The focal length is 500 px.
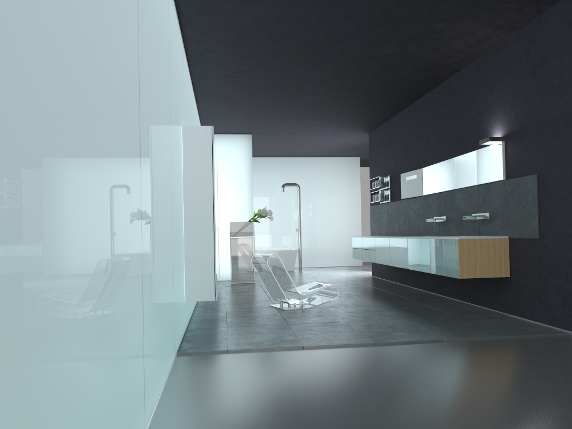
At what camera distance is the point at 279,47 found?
6927 mm

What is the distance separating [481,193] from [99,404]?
6742 millimetres

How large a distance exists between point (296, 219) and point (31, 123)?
1553 centimetres

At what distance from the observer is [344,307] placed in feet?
25.6

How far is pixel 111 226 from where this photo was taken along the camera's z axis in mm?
2235

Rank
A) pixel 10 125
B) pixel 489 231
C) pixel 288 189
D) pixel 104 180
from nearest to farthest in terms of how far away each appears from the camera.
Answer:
pixel 10 125
pixel 104 180
pixel 489 231
pixel 288 189

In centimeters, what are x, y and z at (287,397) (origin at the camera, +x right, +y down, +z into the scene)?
(1, 127, 365)

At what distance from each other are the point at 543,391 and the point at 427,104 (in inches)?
267

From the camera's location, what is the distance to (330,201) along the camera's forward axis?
16972 millimetres

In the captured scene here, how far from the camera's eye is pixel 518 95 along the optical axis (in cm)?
653

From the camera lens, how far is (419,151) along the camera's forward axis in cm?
982

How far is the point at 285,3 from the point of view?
5598 mm

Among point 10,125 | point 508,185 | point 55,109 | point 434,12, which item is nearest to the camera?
point 10,125

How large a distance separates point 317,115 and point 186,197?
220 inches

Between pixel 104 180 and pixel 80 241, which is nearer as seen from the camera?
pixel 80 241

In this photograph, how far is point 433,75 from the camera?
8297 mm

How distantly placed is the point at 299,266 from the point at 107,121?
14030 millimetres

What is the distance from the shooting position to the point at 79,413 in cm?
168

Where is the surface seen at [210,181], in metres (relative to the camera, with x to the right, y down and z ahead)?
(-0.95, -0.55, 6.26)

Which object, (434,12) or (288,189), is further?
(288,189)

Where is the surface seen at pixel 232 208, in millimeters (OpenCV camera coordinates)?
(-1386, -428, 12730)

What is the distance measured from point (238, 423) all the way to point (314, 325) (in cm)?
322

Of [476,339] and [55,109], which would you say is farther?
[476,339]
